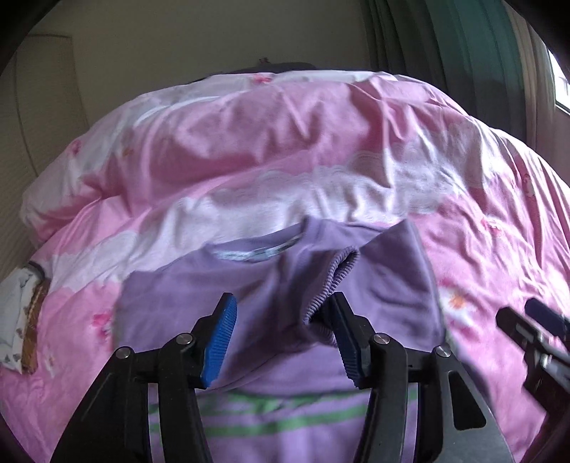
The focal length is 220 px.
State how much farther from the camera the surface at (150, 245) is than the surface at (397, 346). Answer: 9.1 inches
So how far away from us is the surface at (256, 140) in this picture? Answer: 13.0 inches
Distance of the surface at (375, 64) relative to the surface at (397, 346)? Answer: 98.4 inches
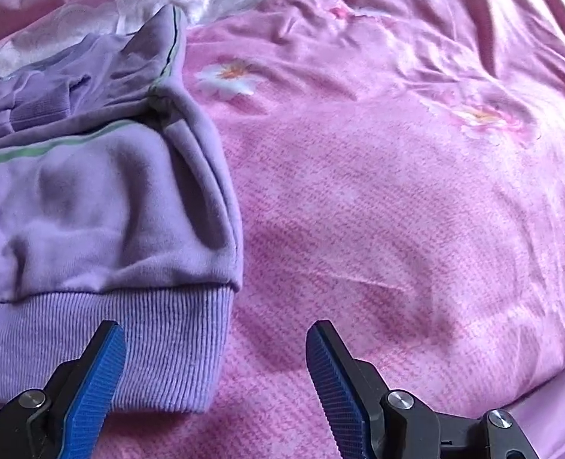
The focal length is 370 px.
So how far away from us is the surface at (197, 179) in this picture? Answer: 6.5 inches
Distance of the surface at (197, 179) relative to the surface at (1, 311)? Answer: 4.6 inches
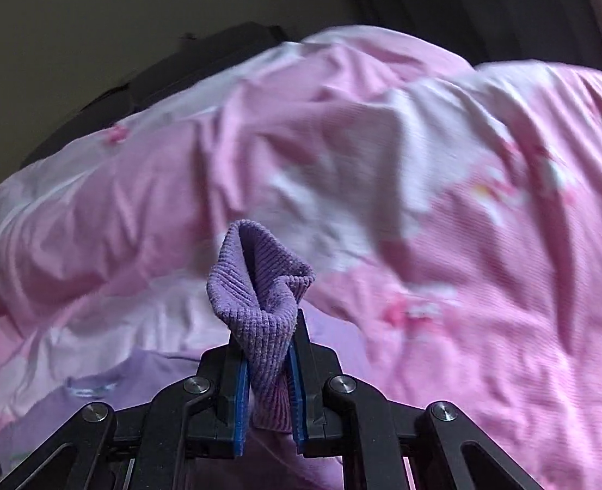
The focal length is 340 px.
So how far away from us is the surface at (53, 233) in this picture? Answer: 17.1 inches
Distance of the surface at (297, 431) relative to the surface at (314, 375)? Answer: 0.7 inches
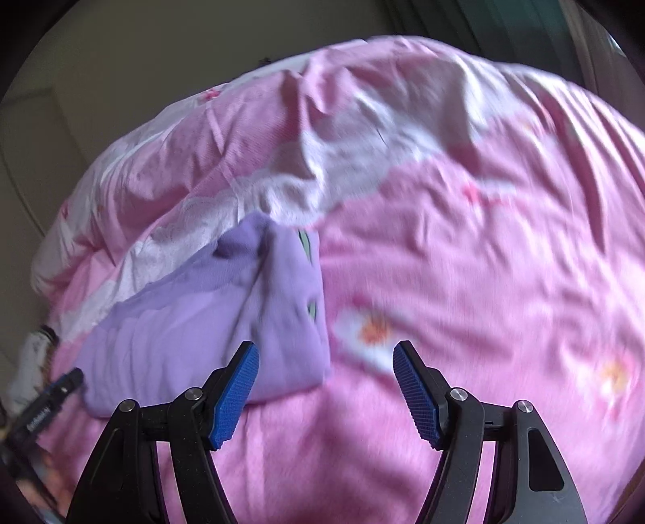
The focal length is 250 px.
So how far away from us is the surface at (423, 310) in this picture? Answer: 6.2 inches
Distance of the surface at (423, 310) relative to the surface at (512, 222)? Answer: 4.6 inches
